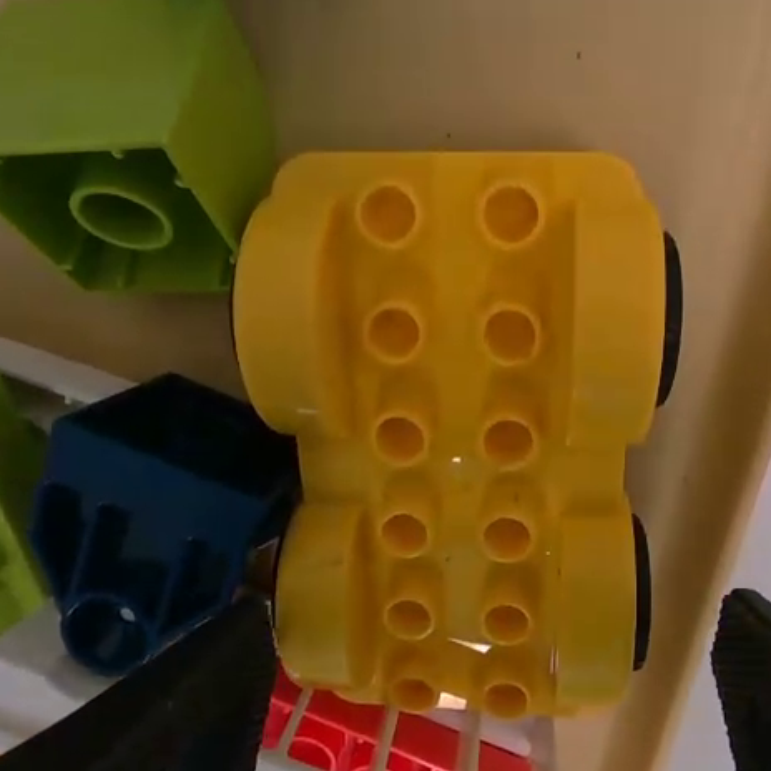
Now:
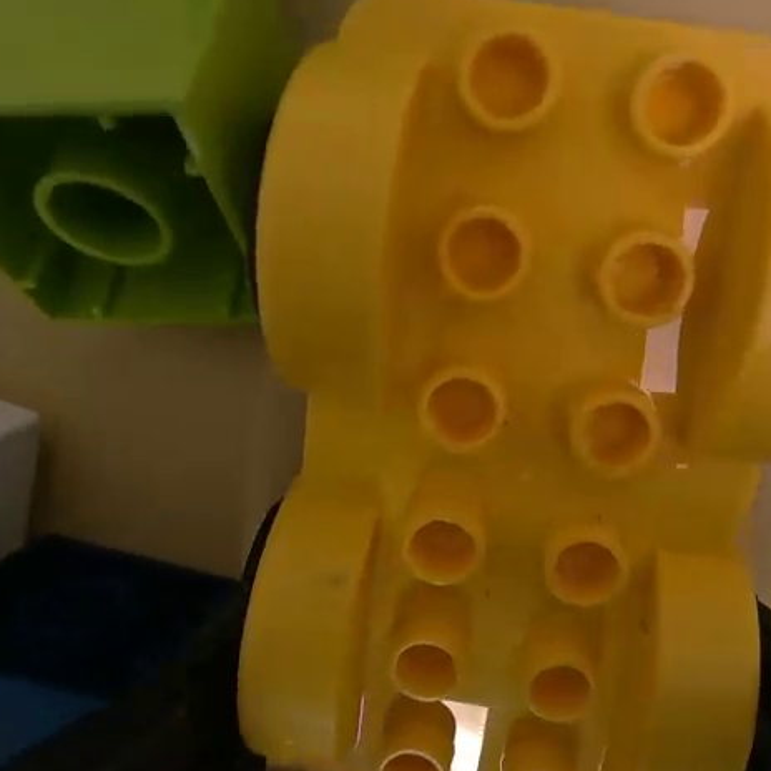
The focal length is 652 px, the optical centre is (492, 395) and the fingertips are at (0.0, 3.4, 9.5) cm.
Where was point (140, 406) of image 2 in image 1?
[161, 358]
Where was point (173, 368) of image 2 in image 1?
[183, 328]
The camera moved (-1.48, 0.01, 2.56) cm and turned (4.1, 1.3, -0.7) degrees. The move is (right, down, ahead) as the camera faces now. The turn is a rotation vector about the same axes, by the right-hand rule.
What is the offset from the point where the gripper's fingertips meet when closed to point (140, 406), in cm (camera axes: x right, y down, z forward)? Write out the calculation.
In image 1: (161, 358)
Lens distortion: small
With the camera's turn undone = (161, 358) rotated by (-4.1, -1.3, 0.7) degrees = (143, 400)
Parallax in y = 400 − 406 = -6 px, too small to triangulate
Depth by eye ≈ 9.6 cm
Right of the camera = (x − centre x) × depth / focal length = (140 − 492) × 9.6 / 652 = -5.2 cm
Down from the camera = (y − centre y) × depth / focal length = (406 − 395) × 9.6 / 652 = 0.2 cm
From the fingertips = (right, down, depth) − fingertips = (-5.2, 0.2, 9.6) − (0.0, 3.4, 9.5) = (-5.2, -3.2, 0.1) cm
If I closed now, would that point be between the fingertips? no
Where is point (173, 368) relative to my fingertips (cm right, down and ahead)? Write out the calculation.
In image 1: (183, 328)
Lens distortion: small
With the camera's turn undone = (183, 328) rotated by (-4.1, -1.3, 0.7) degrees = (167, 371)
Parallax in x = 167 − 173 = -6 px, too small to triangulate
Depth by eye ≈ 9.4 cm
Right of the camera = (x − centre x) × depth / focal length = (173 − 492) × 9.4 / 652 = -4.6 cm
Down from the camera = (y − centre y) × depth / focal length = (368 − 395) × 9.4 / 652 = -0.4 cm
From the fingertips = (right, down, depth) − fingertips = (-4.6, -0.4, 9.4) − (0.0, 3.4, 9.5) = (-4.6, -3.8, -0.1) cm
If I closed now, would that point be between the fingertips? no
